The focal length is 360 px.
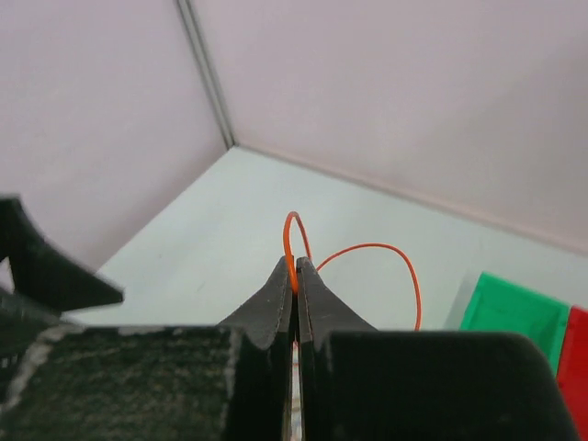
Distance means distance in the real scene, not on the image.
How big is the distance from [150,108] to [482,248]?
2.524 feet

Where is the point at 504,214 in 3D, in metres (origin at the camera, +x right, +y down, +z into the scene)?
(0.406, -0.017, 0.700)

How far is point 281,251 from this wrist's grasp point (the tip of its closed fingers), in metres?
0.60

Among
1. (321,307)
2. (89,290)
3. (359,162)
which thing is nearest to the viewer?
(321,307)

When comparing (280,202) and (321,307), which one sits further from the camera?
(280,202)

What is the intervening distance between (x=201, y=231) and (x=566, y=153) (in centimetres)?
70.4

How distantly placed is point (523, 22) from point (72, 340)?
619mm

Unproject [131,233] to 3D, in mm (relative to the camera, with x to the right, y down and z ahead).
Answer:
(-416, 27, 894)

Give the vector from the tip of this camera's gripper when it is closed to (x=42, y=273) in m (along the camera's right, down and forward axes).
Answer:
(-0.206, 0.024, 0.138)

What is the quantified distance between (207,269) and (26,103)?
43.6 cm

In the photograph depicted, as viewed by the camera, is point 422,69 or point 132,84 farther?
point 132,84

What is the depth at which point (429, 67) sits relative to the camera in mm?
589

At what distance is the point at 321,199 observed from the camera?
2.719 feet

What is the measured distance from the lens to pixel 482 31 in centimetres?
51.2

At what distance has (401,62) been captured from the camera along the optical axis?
2.002 ft

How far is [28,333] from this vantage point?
202mm

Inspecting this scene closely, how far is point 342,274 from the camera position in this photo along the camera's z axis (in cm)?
68.6

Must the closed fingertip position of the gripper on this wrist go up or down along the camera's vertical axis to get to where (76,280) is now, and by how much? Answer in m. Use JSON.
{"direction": "down", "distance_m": 0.032}

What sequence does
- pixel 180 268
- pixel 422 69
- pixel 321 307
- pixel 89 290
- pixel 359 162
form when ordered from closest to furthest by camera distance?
pixel 321 307
pixel 89 290
pixel 422 69
pixel 180 268
pixel 359 162

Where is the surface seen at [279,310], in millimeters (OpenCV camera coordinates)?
(-5, 22, 89)

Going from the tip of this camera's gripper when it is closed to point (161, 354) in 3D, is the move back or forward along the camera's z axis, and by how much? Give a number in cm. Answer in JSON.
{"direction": "back", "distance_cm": 11.7}

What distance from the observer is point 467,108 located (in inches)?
23.66

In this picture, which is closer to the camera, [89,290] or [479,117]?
[89,290]

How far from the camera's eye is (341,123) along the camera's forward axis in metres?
0.78

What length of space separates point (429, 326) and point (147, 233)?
0.64 meters

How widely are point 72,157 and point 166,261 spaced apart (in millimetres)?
279

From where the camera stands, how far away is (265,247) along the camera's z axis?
2.487 ft
